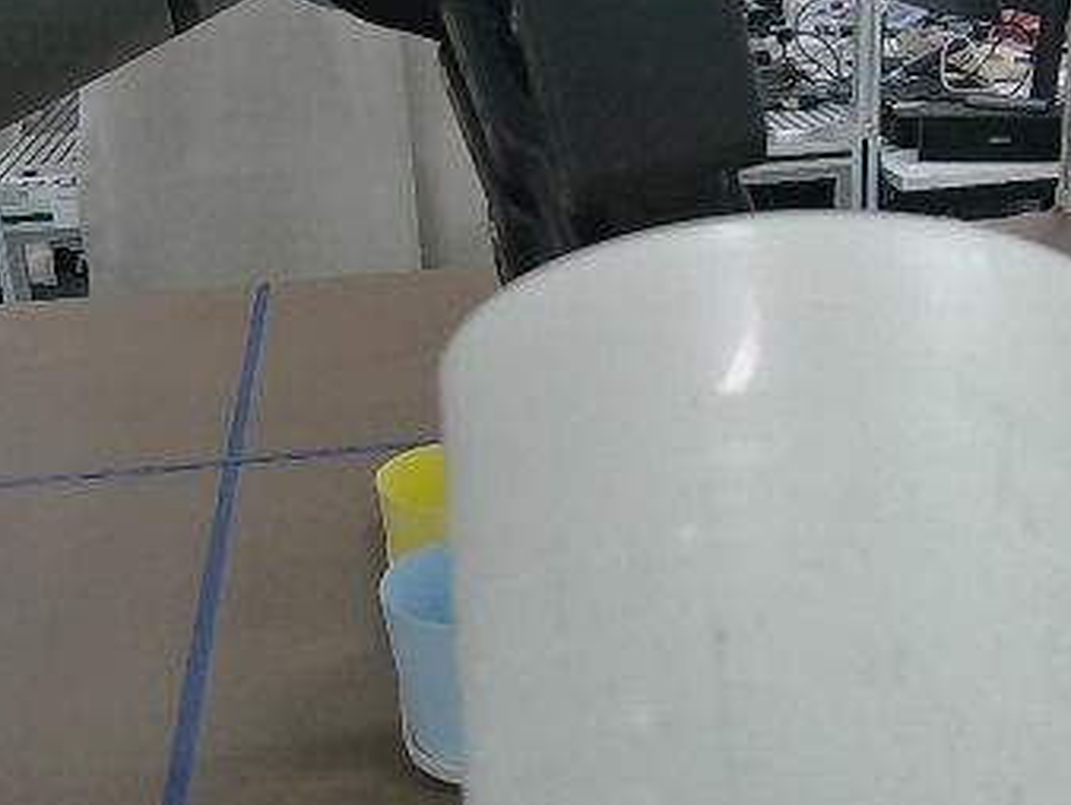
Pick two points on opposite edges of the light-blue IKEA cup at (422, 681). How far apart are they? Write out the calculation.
True size ≈ 9.5 cm
Endpoints: (414, 554), (429, 776)
Apparent size = sqrt((429 - 414)^2 + (776 - 554)^2) = 223 px
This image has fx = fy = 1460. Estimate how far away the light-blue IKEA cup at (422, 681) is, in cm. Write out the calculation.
Distance = focal length * true size / apparent size = 1460 * 9.5 / 223 = 62.2 cm
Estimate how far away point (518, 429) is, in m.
0.19
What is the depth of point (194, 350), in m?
1.17
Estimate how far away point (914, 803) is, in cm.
16.8
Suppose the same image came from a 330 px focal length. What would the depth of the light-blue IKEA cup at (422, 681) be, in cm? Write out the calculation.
Distance = focal length * true size / apparent size = 330 * 9.5 / 223 = 14.1 cm
